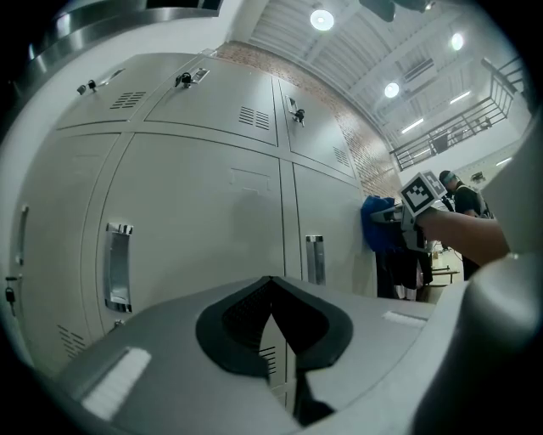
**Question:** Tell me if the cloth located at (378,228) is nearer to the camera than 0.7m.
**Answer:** yep

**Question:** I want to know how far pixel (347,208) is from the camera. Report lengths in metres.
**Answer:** 0.298m

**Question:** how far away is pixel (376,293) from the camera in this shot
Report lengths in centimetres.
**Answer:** 28.3cm

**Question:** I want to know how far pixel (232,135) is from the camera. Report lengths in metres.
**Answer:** 0.205m

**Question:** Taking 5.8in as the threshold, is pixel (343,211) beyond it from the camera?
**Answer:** yep

